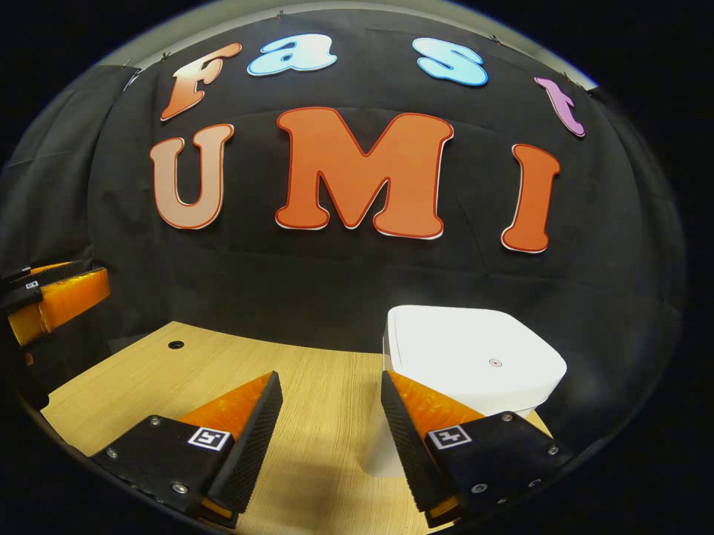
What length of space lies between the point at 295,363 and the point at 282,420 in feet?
0.635

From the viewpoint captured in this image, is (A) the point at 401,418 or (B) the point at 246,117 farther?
(B) the point at 246,117

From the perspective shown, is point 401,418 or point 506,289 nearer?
point 401,418

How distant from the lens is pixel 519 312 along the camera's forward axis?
53.8cm

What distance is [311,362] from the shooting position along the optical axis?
52.2cm

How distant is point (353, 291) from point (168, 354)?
20.35 inches

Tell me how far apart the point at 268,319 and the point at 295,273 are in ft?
0.564

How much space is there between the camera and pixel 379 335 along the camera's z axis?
1.887 ft

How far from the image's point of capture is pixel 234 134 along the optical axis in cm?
37.4

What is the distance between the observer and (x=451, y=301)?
0.531 metres

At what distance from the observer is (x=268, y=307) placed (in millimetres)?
556

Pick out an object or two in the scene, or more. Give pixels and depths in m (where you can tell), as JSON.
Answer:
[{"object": "white desktop bin", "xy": [475, 357]}, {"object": "wooden table", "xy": [163, 379], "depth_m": 0.340}]

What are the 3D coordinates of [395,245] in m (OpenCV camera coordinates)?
(0.078, -0.050, 0.478)

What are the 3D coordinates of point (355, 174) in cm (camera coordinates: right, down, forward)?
(0.2, -19.7, 41.6)

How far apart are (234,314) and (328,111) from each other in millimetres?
594

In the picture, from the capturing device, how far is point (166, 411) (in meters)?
0.257

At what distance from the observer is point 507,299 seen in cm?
52.3

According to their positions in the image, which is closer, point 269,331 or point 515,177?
point 515,177
